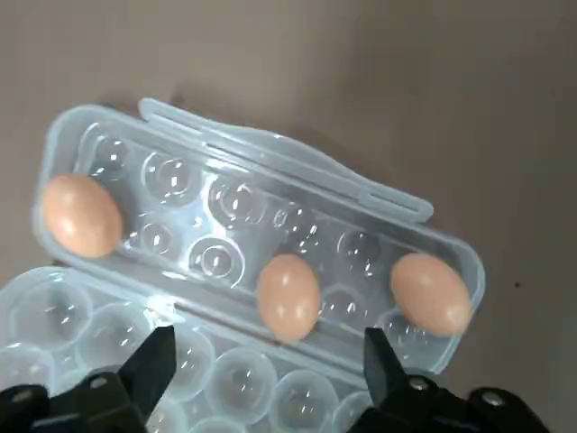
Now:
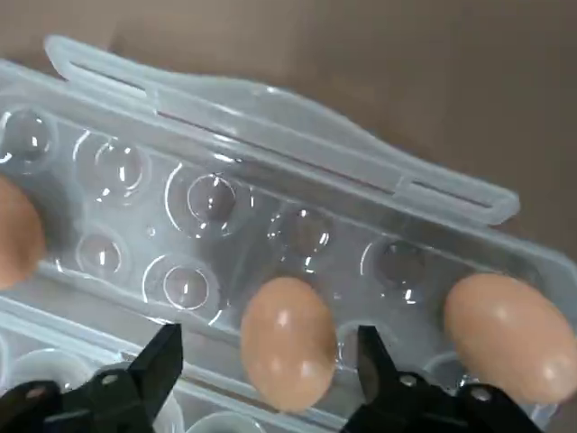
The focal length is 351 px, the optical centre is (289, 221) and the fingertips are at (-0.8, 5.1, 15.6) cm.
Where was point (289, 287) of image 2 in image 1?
[290, 261]
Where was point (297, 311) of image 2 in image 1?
[295, 278]
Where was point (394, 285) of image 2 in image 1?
[359, 260]
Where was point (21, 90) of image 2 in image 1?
[110, 125]
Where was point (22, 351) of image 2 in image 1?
[102, 303]
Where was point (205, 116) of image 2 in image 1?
[237, 148]
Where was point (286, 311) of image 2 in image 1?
[287, 278]
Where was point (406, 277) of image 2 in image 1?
[367, 256]
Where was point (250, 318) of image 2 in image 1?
[262, 281]
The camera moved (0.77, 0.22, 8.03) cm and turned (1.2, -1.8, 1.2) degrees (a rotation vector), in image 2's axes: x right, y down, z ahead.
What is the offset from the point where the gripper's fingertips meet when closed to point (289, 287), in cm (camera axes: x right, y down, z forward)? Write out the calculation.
Same point in image 1: (290, 261)
Lens distortion: small
Corrected for the turn = (290, 261) rotated by (-1.2, 1.8, -1.2) degrees = (302, 268)
Shift in y = 268 - 287 = -19 px
Pixels from centre = 268 - 221 = 47 px
Depth = (focal length * move down - pixels from centre * move ahead) / shift = (351 * 0.22 - 47 * 8.03) / (-19) = (77.22 - 377.41) / (-19) = -300.19 / (-19) = 15.8 cm
Right of the camera = (x - centre x) * depth / focal length = (289 - 289) * 15.8 / 351 = 0.0 cm
Down from the camera = (y - centre y) * depth / focal length = (287 - 221) * 15.8 / 351 = 3.0 cm
From the fingertips = (right, down, depth) - fingertips = (0.0, 3.0, 15.8) - (-0.8, 5.1, 15.6) = (0.8, -2.1, 0.2) cm
Between the fingers? no
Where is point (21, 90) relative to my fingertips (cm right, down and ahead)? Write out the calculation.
Same point in image 1: (110, 125)
Lens distortion: small
Corrected for the turn = (110, 125) rotated by (-1.2, 1.8, -1.2) degrees = (123, 138)
Shift in x = 123 - 21 = 102 px
Pixels from centre = 123 - 289 = -166 px
Depth = (focal length * move right - pixels from centre * move ahead) / shift = (351 * 0.77 - (-166) * 8.03) / 102 = (270.27 - (-1332.98)) / 102 = 1603.25 / 102 = 15.7 cm
Right of the camera ~ -12.2 cm
Down from the camera ~ -5.9 cm
From the fingertips = (right, down, depth) - fingertips = (-12.2, -5.9, 15.7) - (-0.8, 5.1, 15.6) = (-11.4, -11.0, 0.1) cm
Between the fingers? no
